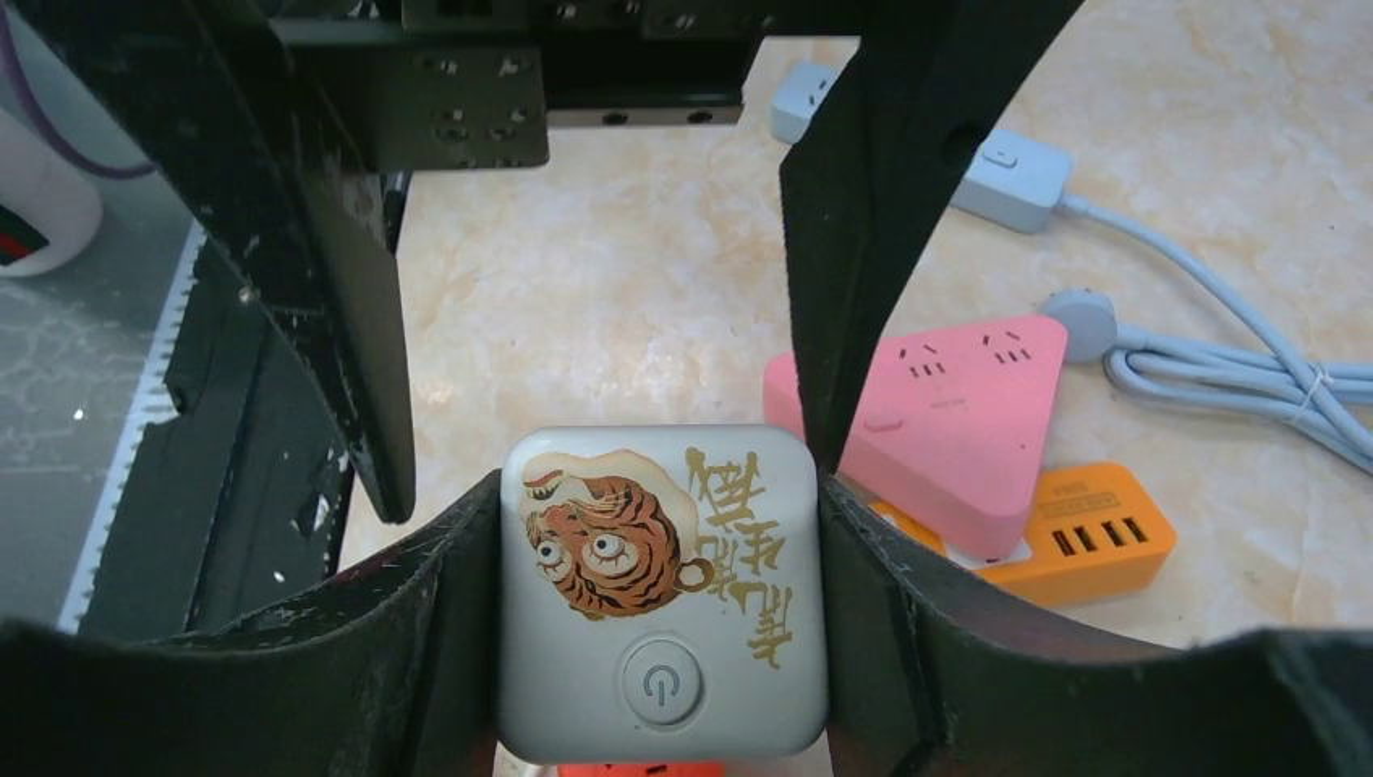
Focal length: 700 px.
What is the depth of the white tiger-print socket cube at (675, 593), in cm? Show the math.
Physical span ≈ 5.3 cm
Endpoints: (502, 596), (821, 591)
Apparent span = √((821 − 502)² + (596 − 591)²) = 319 px
Distance = focal length × physical span ÷ apparent span = 700 × 5.3 ÷ 319 = 11.6 cm
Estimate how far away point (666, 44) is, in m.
0.148
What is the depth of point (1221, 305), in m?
0.380
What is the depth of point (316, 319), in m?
0.117
